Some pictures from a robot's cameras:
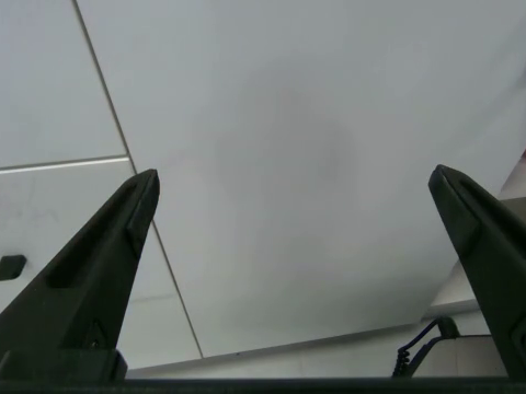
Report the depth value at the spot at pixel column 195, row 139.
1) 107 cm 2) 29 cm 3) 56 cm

2

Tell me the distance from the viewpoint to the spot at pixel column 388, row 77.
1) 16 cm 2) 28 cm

2

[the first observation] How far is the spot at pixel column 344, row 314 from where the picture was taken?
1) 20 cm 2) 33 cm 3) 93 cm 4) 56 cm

4

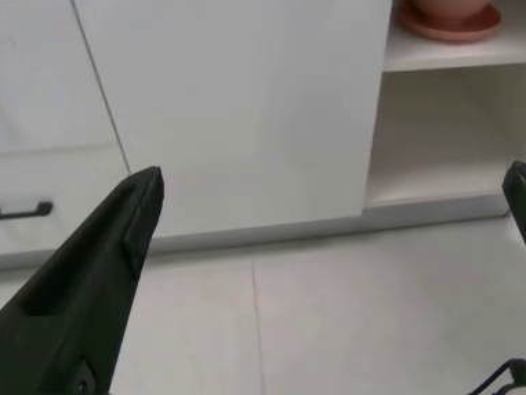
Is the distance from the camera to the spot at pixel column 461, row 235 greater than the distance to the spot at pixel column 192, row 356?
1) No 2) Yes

2

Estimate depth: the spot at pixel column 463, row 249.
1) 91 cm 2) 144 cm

1

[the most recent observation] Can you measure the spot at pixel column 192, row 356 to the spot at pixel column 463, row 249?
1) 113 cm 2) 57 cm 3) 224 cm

2

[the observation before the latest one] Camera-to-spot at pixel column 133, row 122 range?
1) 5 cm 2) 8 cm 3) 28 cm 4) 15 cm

3

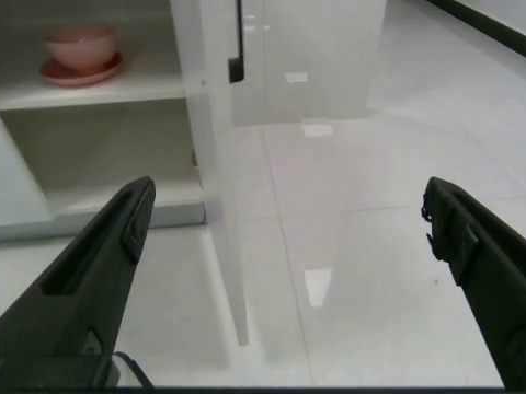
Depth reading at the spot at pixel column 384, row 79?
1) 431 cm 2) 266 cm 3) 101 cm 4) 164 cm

4

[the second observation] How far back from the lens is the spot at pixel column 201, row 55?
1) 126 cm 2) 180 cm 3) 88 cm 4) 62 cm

4

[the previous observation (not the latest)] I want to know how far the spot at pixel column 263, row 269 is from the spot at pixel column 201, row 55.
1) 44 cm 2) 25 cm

1

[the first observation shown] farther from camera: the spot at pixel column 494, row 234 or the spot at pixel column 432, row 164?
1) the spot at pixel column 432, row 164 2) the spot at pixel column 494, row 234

1

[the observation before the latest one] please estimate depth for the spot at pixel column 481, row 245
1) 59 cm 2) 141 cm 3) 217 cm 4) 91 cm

4

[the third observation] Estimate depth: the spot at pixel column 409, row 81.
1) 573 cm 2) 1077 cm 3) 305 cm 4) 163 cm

4

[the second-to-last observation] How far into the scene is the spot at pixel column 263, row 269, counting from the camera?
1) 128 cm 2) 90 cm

2

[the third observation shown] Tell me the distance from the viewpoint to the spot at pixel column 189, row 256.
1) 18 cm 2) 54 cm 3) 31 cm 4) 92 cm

4

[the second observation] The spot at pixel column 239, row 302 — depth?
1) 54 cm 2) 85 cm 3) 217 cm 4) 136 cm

2

